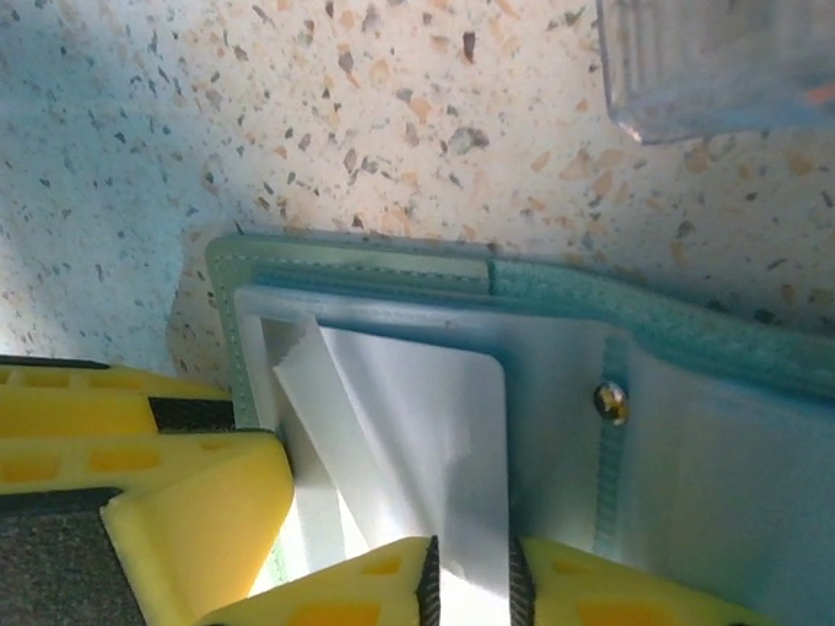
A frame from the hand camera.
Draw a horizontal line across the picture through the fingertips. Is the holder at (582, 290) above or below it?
above
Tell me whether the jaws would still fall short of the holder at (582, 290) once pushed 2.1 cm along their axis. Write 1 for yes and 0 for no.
0
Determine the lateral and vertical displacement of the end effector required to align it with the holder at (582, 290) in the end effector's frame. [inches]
right: 0.6, up: 1.7
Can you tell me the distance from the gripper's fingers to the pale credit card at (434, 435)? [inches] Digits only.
0.9
